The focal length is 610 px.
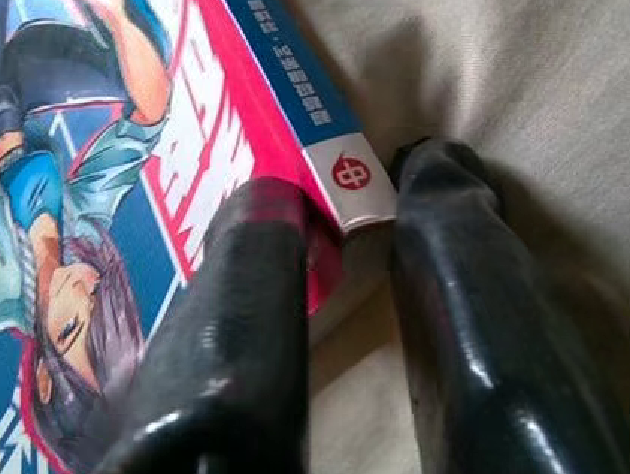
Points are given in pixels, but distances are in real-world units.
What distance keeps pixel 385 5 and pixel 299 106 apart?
0.025 meters

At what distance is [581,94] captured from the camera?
85 millimetres

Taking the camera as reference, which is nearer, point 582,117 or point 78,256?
point 582,117

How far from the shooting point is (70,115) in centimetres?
16.7

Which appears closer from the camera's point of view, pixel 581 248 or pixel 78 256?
pixel 581 248

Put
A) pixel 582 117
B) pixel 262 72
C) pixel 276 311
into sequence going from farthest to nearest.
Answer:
pixel 262 72
pixel 582 117
pixel 276 311

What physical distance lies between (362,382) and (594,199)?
48 millimetres

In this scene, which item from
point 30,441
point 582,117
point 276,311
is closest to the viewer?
point 276,311

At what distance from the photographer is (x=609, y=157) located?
0.083m

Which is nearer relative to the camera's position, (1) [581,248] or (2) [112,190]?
(1) [581,248]

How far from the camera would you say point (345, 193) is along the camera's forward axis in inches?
3.70

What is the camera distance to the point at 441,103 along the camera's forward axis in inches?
3.88

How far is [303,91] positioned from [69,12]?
3.91 inches

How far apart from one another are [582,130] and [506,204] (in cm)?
1.6

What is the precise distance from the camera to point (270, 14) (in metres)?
0.120

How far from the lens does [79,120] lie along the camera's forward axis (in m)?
0.163

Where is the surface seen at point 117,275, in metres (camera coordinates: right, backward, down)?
(-0.048, -0.147, 0.009)

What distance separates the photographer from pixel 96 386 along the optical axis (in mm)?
151

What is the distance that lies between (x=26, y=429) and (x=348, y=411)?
97 millimetres

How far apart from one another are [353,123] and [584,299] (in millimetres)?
48

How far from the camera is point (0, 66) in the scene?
194 mm

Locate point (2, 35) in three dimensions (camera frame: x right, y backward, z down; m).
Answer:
(-0.103, -0.194, -0.066)

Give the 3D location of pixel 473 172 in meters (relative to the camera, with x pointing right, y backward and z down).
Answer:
(0.026, -0.096, -0.010)
